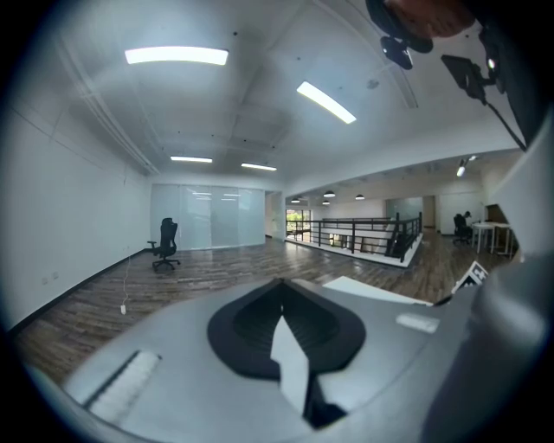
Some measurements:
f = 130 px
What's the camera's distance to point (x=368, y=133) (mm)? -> Around 2225 mm.
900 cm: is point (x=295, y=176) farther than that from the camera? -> no
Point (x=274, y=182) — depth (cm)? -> I'd estimate 511.4 cm.
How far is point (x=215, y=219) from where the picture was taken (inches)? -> Looks like 158.1 in.
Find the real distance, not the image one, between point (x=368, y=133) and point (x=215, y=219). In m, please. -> The distance is about 4.788 m.
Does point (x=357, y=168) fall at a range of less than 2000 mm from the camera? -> no
